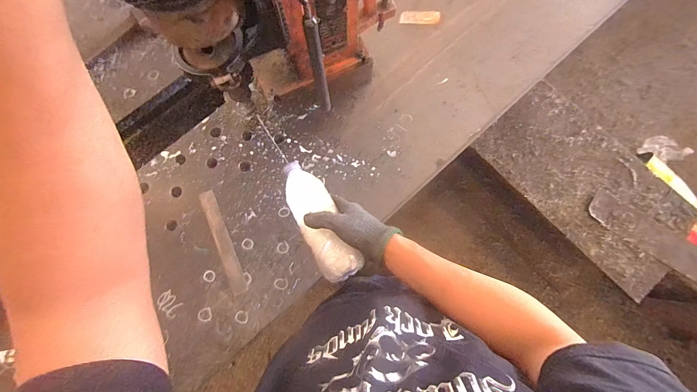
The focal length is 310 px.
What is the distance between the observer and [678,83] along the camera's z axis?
5.071 ft

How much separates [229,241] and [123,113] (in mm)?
395

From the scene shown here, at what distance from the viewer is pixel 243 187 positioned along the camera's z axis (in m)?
0.686

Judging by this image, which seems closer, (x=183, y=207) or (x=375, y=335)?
(x=375, y=335)

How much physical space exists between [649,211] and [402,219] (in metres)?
0.861

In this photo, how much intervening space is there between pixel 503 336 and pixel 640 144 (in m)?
1.761

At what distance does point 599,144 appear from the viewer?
110.2 centimetres

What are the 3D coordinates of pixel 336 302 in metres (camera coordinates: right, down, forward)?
(-0.024, 0.225, 0.655)

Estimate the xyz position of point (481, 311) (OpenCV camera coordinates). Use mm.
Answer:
(165, 143, 386)

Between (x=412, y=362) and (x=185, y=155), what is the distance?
646 millimetres

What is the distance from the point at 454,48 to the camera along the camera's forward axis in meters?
0.758

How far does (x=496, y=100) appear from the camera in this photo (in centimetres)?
71.2

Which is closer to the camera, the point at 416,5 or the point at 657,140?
the point at 416,5

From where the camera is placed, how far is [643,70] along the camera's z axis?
1.538 meters

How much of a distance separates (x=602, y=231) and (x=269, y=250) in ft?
3.542

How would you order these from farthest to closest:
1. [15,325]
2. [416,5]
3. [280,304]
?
1. [416,5]
2. [280,304]
3. [15,325]

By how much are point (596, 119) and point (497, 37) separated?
1.204m

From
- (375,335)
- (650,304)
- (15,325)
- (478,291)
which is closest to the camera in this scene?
(15,325)

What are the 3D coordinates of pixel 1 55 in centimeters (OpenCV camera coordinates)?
(-15.5, -6.3, 13.9)

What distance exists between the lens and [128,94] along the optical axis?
28.11 inches

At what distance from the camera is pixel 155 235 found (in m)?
0.660

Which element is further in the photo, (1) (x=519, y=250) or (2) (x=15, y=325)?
(1) (x=519, y=250)

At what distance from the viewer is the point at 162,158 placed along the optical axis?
0.701 meters
